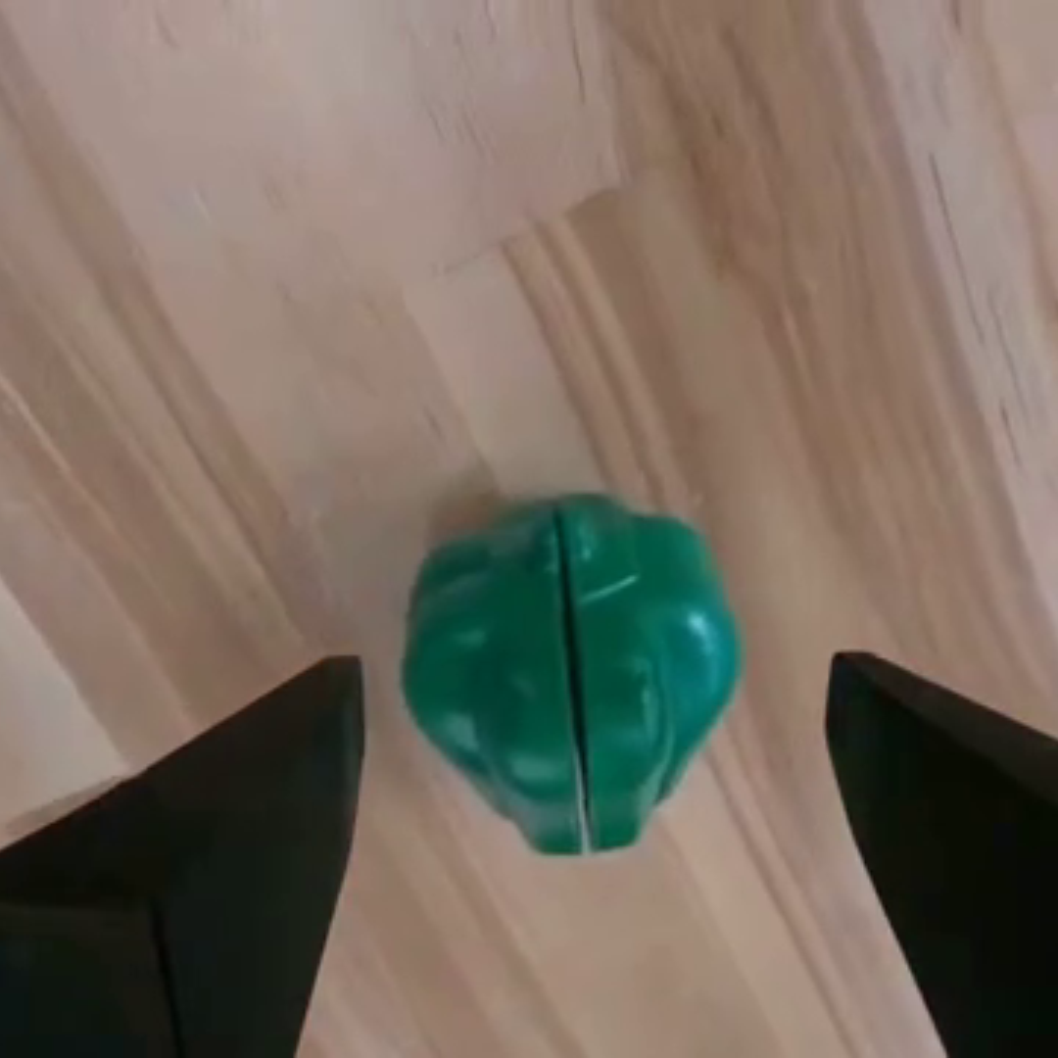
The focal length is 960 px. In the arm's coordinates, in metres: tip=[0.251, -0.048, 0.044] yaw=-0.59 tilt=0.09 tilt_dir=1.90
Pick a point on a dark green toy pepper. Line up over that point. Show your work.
Dark green toy pepper: pixel (574, 642)
Going straight down, the gripper lands at: (609, 634)
Error right in the image ~ -0.005 m
Error up in the image ~ -0.002 m
Image right, in the arm's axes = (cos(yaw), sin(yaw)) = (cos(-0.59), sin(-0.59)) = (0.831, -0.556)
Image up, in the arm's axes = (-sin(yaw), cos(yaw)) = (0.556, 0.831)
Move = error right * image right + error up * image up = -0.005 * (0.831, -0.556) + (-0.002) * (0.556, 0.831) = (-0.005, 0.001) m
Goal = tip + move = (0.251, -0.048) + (-0.005, 0.001) = (0.246, -0.047) m
Distance to move = sqrt((-0.005)**2 + 0.001**2) = 0.005 m
Lined up already (within 0.02 m)? 0.005 < 0.02, so yes
